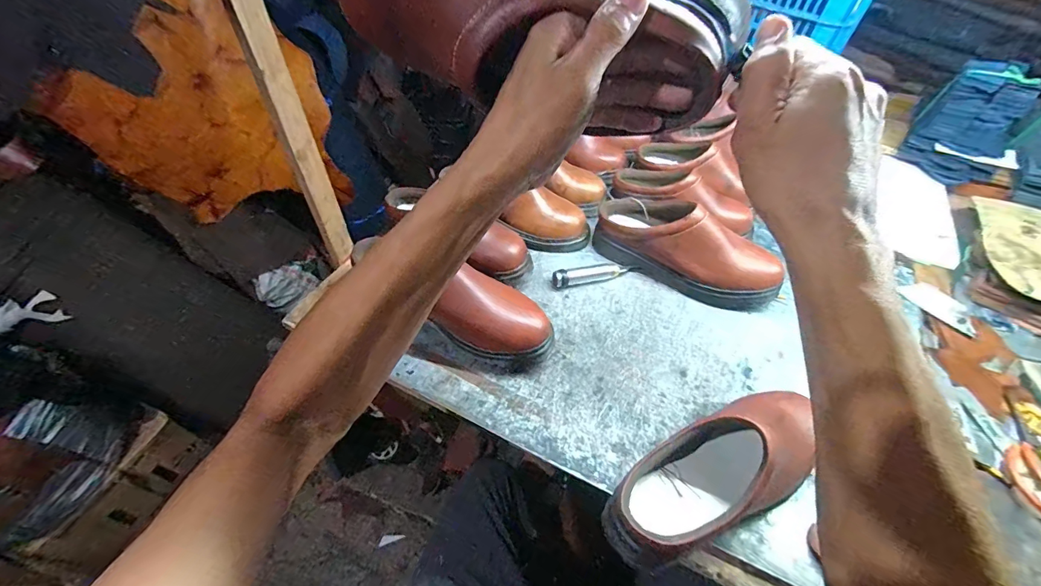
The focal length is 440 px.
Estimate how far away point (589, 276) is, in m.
0.689
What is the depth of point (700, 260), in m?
0.643
